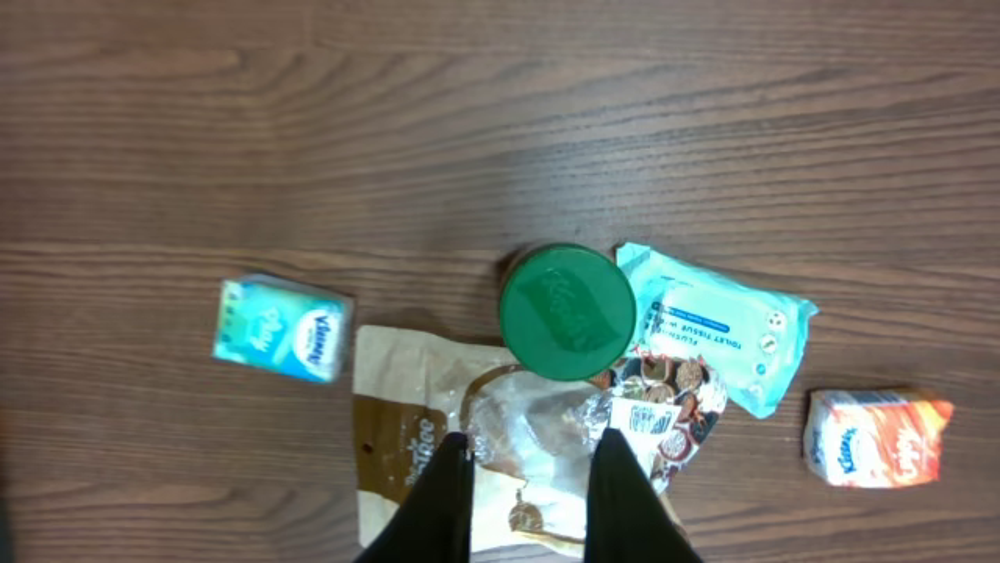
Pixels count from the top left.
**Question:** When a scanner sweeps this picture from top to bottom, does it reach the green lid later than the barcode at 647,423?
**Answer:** no

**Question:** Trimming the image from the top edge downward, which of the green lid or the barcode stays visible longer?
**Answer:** the barcode

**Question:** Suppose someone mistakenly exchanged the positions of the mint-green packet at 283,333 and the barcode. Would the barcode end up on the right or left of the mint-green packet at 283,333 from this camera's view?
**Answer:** left

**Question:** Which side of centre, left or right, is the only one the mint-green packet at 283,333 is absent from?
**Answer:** right

